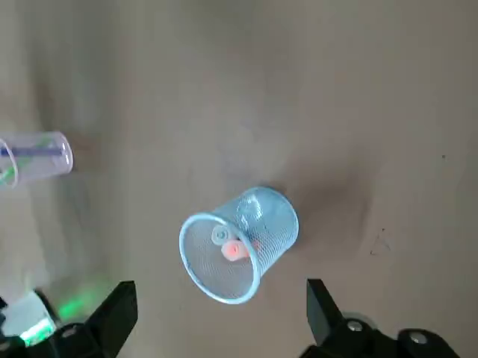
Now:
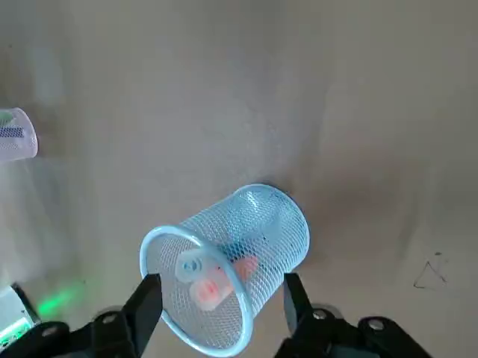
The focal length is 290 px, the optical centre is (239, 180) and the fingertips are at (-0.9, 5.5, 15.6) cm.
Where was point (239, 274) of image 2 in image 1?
[252, 244]
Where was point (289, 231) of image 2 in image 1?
[283, 221]
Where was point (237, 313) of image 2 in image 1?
[250, 271]
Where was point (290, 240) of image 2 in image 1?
[284, 228]
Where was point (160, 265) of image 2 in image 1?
[195, 244]
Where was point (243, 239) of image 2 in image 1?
[249, 228]
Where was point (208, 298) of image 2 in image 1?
[233, 255]
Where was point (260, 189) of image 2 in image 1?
[261, 190]
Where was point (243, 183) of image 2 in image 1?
[246, 186]
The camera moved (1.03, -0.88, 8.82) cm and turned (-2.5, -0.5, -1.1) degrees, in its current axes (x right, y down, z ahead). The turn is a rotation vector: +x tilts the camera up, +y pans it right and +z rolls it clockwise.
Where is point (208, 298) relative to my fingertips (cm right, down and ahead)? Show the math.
In image 1: (233, 255)
Lens distortion: small
Without the rotation = (233, 255) rotated by (2.5, 0.5, 1.1) degrees = (234, 242)
Disparity in y = 242 − 298 = -56 px
Pixels from centre = 242 − 180 = 62 px
Depth = (focal length × move down − pixels from centre × move ahead) ÷ disparity = (290 × (-0.88) − 62 × 8.82) ÷ (-56) = (-255.2 − 546.84) ÷ (-56) = -802.04 ÷ (-56) = 14.3 cm
Right of the camera = (x − centre x) × depth ÷ focal length = (208 − 239) × 14.3 ÷ 290 = -1.5 cm
Down from the camera = (y − centre y) × depth ÷ focal length = (298 − 180) × 14.3 ÷ 290 = 5.8 cm
Offset = (right, down, depth) − fingertips = (-1.5, 5.8, 14.3) − (-0.9, 5.5, 15.6) = (-0.6, 0.3, -1.3) cm
Is that point where the fingertips would close? yes
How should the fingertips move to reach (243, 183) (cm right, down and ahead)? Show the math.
In image 1: (246, 186)
Lens distortion: small
Without the rotation = (246, 186) rotated by (2.5, 0.5, 1.1) degrees = (249, 174)
Disparity in y = 174 − 183 = -9 px, too small to triangulate
Depth ≈ 24.9 cm
Right of the camera = (x − centre x) × depth ÷ focal length = (243 − 239) × 24.9 ÷ 290 = 0.3 cm
Down from the camera = (y − centre y) × depth ÷ focal length = (183 − 180) × 24.9 ÷ 290 = 0.3 cm
Offset = (right, down, depth) − fingertips = (0.3, 0.3, 24.9) − (-0.9, 5.5, 15.6) = (1.2, -5.2, 9.3) cm
Is that point where the fingertips would close? no
